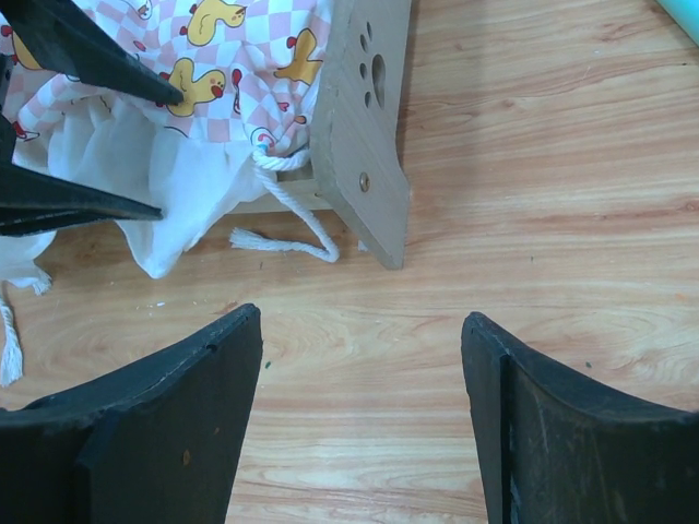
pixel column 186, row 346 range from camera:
11.2 cm.
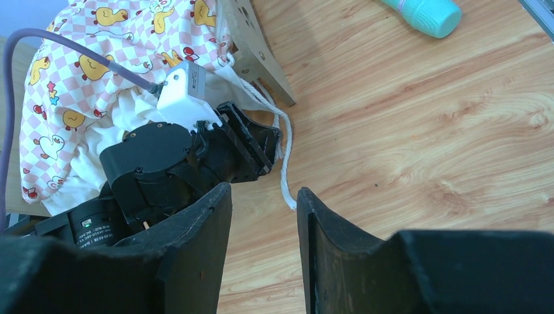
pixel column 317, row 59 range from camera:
43.6 cm.
